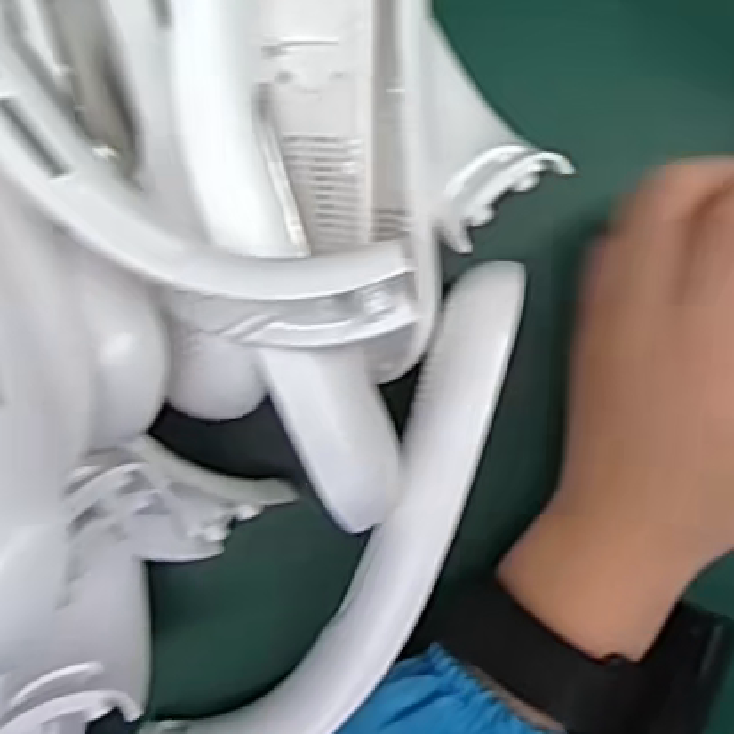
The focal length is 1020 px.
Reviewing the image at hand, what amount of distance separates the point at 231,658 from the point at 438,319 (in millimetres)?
142

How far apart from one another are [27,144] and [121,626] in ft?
0.471

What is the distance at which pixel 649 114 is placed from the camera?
1.350ft

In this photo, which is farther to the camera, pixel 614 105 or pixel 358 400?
pixel 614 105

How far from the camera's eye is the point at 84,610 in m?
0.304

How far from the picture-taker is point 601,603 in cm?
29.7

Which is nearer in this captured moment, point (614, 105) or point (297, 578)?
point (297, 578)

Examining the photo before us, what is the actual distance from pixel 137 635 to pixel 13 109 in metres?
0.154

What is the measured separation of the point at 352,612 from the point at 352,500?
4.7 centimetres

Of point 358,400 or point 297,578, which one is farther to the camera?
point 297,578

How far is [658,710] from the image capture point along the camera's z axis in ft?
1.051

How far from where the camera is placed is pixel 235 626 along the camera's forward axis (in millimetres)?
361

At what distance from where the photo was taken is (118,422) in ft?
0.862

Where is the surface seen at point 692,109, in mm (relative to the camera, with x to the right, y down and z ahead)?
(132, -104, 408)

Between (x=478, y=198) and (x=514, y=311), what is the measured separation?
0.036 meters

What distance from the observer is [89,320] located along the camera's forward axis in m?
0.261

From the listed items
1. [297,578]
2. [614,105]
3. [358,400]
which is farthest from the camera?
[614,105]

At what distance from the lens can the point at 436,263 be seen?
1.045 ft

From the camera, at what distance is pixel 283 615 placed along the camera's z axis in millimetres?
367

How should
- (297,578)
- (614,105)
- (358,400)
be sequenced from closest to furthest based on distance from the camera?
(358,400) → (297,578) → (614,105)

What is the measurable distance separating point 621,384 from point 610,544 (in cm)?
4.8

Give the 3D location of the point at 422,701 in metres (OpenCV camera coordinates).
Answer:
(0.017, 0.103, 0.307)

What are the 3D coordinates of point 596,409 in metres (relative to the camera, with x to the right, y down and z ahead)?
(0.072, 0.014, 0.316)
